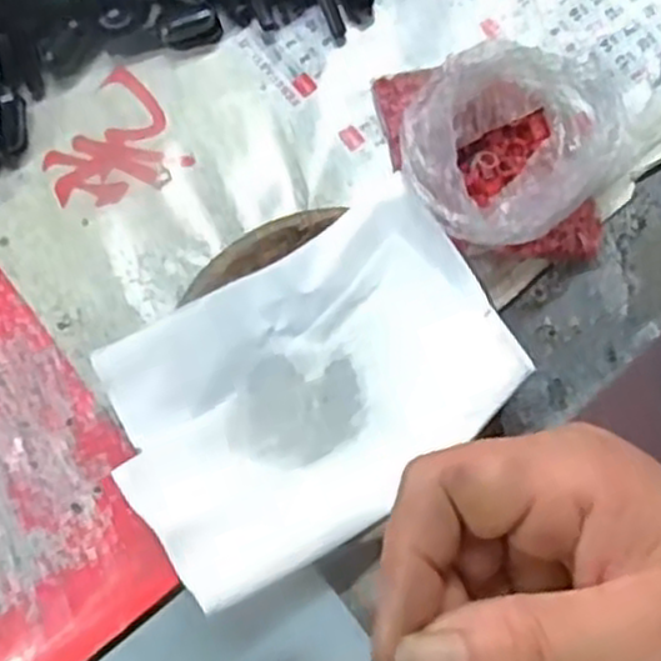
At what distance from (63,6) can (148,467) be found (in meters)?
0.175

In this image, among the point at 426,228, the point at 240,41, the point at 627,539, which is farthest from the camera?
the point at 240,41

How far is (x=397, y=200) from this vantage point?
0.301 meters

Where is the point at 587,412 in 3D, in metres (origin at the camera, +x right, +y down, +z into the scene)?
(0.090, 0.029, 0.307)

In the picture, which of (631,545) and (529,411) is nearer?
(631,545)

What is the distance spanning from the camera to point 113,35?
13.61 inches

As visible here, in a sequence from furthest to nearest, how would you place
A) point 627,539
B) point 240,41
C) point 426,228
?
1. point 240,41
2. point 426,228
3. point 627,539

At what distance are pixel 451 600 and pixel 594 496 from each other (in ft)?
0.148

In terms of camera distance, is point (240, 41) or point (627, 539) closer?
point (627, 539)

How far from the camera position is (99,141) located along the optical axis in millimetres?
346

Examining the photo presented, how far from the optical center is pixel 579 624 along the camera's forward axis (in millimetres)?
203

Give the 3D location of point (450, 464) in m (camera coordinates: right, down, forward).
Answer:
(0.029, 0.032, 0.218)

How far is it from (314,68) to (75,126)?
3.67 inches

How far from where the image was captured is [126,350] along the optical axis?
0.989 feet

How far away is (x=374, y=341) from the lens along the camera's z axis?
0.310 m

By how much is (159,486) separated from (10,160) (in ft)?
0.467

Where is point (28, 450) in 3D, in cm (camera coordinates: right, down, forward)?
(-10.3, 4.0, 32.7)

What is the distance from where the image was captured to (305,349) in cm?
31.6

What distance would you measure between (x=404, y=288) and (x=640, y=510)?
124 mm

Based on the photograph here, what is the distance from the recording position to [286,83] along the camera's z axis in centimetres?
34.3

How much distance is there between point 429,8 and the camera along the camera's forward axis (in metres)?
0.342

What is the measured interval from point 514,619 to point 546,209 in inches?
5.64
